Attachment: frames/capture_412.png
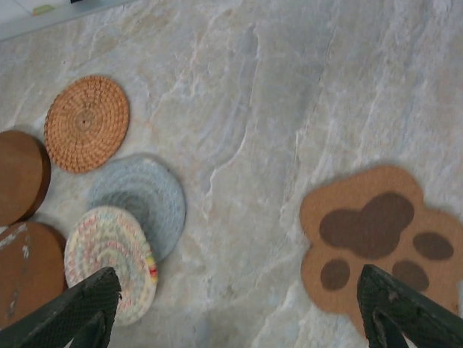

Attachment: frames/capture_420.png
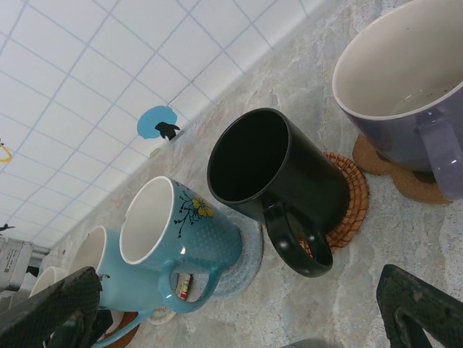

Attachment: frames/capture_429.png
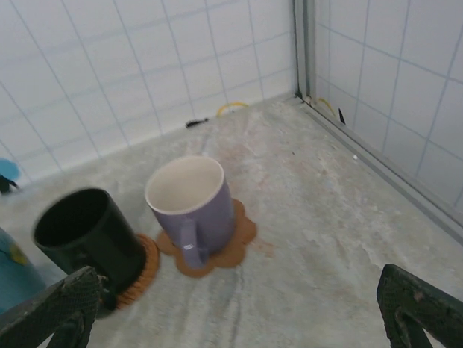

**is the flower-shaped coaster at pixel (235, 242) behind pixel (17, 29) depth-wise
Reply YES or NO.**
NO

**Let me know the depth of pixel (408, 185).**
Approx. 37.8 cm

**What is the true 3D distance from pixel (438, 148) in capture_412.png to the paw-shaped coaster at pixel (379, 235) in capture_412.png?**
Approx. 8.0 cm

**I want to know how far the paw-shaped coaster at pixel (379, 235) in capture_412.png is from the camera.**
Approx. 21.2 cm

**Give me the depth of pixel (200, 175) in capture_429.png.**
Approx. 34.8 cm

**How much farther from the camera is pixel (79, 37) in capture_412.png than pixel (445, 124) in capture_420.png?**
19.2 cm

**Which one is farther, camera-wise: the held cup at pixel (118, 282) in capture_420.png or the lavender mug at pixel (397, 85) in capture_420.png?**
The held cup

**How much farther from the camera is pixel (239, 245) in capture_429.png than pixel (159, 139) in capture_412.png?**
5.5 cm

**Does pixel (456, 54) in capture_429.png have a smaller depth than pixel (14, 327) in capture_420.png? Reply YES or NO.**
NO

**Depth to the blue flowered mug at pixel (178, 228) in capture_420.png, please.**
Approx. 23.9 cm

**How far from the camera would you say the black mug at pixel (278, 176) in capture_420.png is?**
Approx. 18.7 cm

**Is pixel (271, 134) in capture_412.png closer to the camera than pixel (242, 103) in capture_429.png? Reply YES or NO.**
YES

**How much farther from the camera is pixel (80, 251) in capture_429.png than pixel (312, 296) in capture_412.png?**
4.7 cm

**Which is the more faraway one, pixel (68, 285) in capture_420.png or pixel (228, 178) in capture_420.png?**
Pixel (228, 178) in capture_420.png

